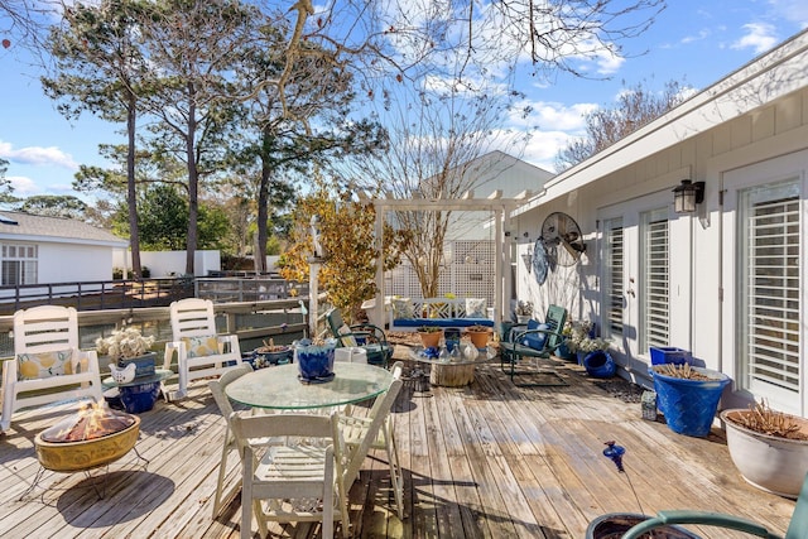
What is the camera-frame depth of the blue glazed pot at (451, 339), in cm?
501.6
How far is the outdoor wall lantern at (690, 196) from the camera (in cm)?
390.4
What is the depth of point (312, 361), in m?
2.64
